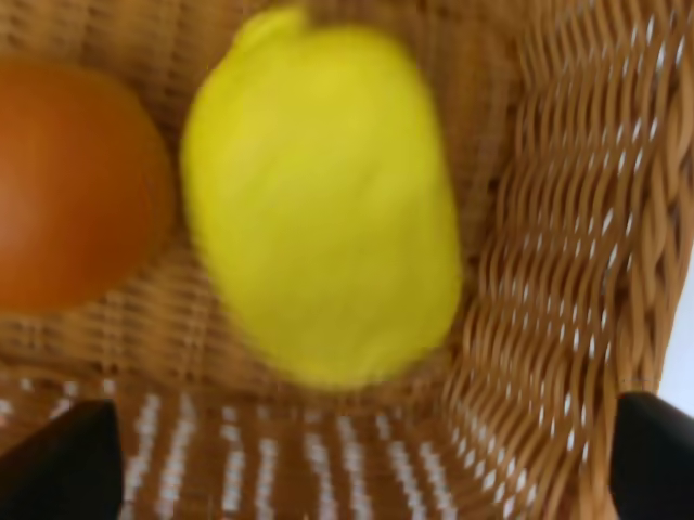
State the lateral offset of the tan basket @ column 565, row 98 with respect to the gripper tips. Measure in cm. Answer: 6.5 to the right
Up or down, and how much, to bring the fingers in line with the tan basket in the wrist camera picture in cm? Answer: 4.4 up
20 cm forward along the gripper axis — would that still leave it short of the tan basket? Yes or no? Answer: No.
